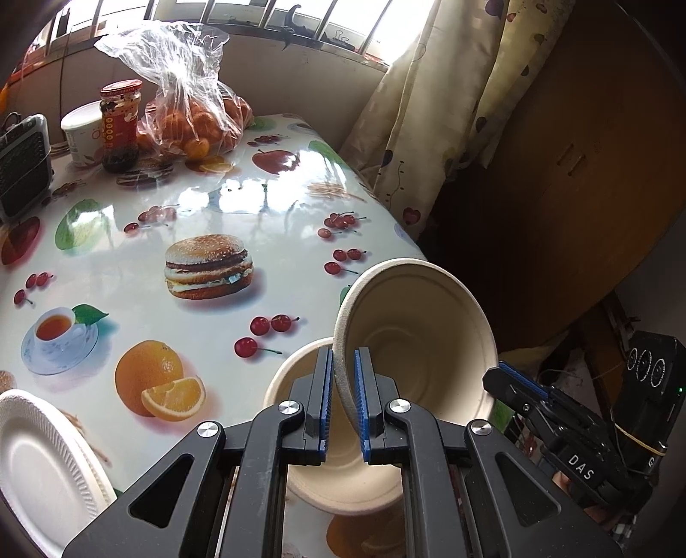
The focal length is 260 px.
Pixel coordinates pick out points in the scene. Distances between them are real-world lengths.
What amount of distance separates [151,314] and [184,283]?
0.149 feet

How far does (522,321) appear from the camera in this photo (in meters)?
0.790

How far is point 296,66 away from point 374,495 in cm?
76.4

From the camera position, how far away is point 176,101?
263 millimetres

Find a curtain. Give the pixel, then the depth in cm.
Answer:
(429,128), 46.4 cm

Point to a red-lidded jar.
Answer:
(120,124)

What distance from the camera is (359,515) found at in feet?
0.396

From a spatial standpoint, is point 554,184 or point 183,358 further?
point 554,184

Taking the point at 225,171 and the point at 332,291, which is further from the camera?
the point at 225,171

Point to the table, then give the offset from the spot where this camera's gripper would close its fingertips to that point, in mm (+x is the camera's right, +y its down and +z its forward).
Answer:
[129,240], offset (-233, -88, 87)

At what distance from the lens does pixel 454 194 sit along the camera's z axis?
927 mm

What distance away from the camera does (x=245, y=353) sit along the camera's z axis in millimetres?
212

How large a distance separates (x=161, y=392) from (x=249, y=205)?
247mm

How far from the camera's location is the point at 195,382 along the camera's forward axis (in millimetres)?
179

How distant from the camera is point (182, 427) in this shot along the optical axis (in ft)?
0.504

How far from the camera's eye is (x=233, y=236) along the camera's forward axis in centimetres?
28.0

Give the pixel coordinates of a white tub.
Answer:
(82, 132)

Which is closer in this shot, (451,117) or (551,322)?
(451,117)

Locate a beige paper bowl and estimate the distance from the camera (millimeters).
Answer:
(416, 344), 193 millimeters

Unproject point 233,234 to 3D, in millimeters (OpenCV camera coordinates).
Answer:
(-124, -62, 281)

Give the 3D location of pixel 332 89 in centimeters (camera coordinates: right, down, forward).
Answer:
(-2.3, -53.1, 55.9)

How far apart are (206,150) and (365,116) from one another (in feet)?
1.608

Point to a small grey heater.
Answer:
[22,167]
